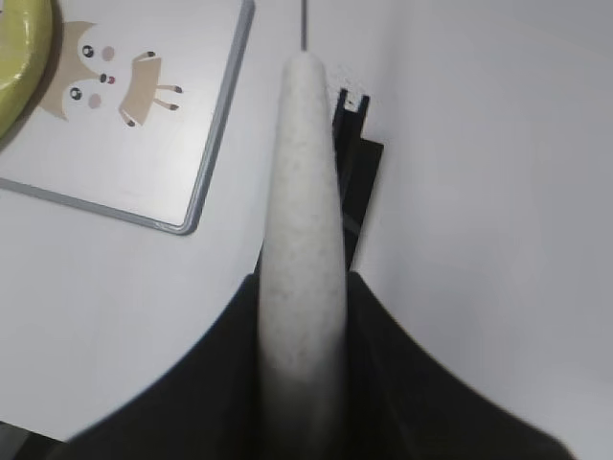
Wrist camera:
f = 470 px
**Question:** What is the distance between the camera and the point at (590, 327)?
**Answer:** 41.4 centimetres.

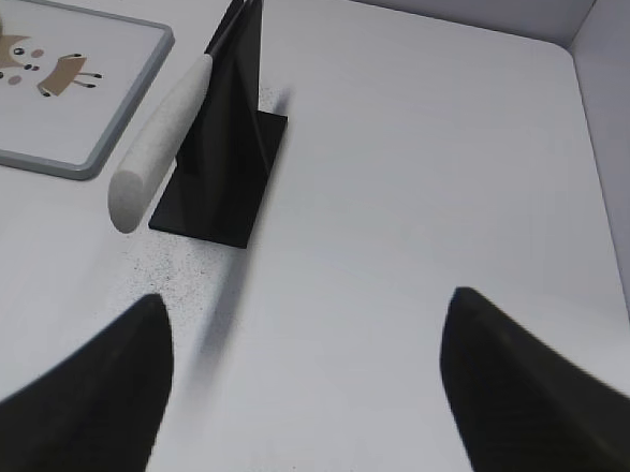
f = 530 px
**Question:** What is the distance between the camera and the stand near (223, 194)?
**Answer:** 42.9 centimetres.

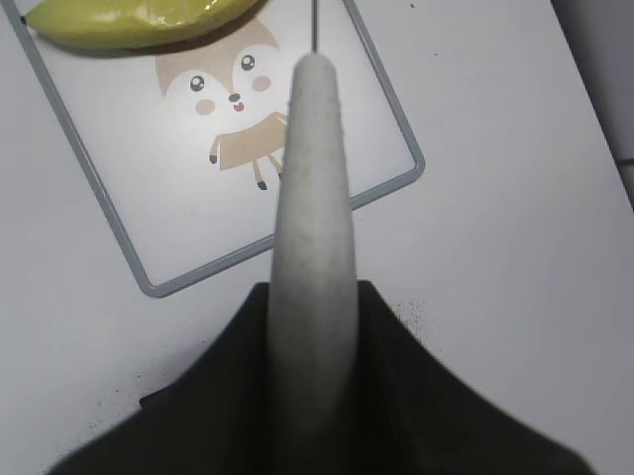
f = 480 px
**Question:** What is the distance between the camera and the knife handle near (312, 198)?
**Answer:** 10.0 centimetres.

